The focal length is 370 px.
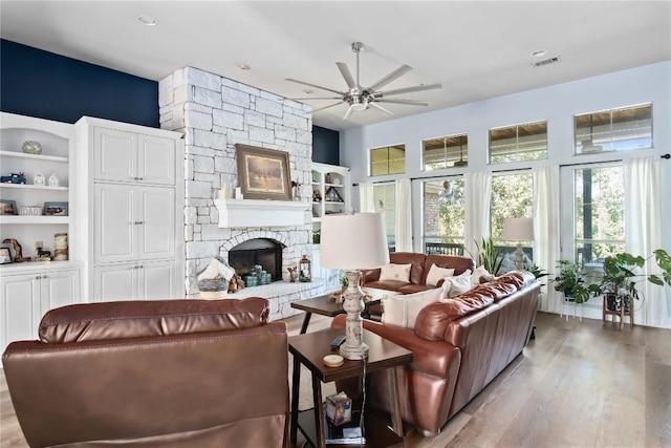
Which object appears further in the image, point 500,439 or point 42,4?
point 42,4

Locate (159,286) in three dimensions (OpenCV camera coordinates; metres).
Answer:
(-2.12, 0.76, 4.52)

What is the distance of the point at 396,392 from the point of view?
2084 mm

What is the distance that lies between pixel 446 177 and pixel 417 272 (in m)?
1.98

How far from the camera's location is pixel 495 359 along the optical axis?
9.61 ft

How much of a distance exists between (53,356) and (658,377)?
425cm

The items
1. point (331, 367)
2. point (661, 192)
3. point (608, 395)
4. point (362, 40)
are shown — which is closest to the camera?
point (331, 367)

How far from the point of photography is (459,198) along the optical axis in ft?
21.7

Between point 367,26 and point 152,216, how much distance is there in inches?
126

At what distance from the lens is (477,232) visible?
620cm

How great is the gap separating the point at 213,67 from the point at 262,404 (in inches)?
169

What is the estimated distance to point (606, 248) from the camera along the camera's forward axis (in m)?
5.15

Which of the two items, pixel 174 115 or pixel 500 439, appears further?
pixel 174 115

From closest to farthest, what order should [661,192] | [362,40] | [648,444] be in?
[648,444] → [362,40] → [661,192]

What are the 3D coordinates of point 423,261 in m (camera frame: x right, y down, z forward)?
(1.34, 0.58, 5.75)

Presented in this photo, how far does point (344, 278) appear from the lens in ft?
14.9

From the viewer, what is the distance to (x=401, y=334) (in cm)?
242

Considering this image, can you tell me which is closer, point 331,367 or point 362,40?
point 331,367

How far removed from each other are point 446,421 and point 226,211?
141 inches

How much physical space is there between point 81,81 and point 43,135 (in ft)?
2.73

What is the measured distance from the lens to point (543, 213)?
5.49 metres

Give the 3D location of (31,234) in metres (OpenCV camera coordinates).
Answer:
(-3.31, 0.11, 4.09)

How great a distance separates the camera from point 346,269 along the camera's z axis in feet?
6.32
